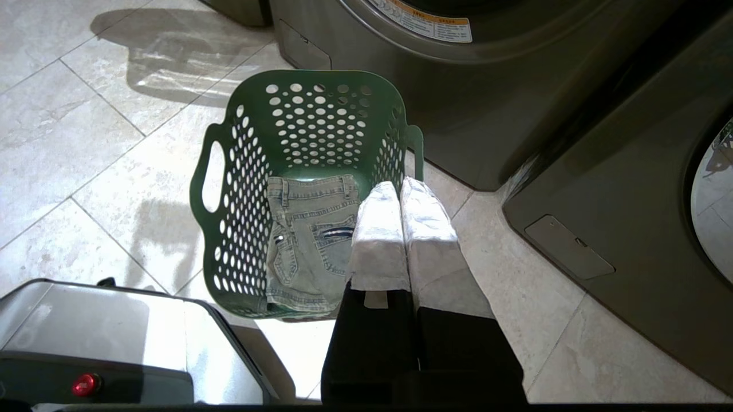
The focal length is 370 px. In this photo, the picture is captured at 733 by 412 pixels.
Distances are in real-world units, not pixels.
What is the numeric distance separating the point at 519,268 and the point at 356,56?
1.901 feet

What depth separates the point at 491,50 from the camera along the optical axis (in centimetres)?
55.8

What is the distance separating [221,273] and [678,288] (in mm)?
732

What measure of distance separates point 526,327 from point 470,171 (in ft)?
1.171

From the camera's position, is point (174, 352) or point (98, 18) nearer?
point (174, 352)

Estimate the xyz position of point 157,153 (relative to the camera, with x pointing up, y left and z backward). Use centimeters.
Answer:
(12.0, 49.3, -85.6)

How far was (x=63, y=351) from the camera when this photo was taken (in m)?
0.482

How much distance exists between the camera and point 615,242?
2.105 ft

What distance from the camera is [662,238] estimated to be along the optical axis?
562 millimetres

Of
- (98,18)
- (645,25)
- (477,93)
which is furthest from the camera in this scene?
(98,18)

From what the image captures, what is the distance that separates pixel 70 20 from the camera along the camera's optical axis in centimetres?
96.0

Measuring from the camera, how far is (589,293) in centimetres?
82.2

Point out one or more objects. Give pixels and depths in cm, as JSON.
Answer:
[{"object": "basket", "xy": [252, 188], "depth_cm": 66.2}, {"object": "denim", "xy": [310, 240], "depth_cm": 74.4}]

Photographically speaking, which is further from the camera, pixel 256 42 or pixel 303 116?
pixel 256 42

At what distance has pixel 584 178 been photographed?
0.599m

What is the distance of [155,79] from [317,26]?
1.510 feet

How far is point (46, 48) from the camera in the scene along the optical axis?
924 mm

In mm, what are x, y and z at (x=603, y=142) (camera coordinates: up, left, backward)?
(93, -345, -541)
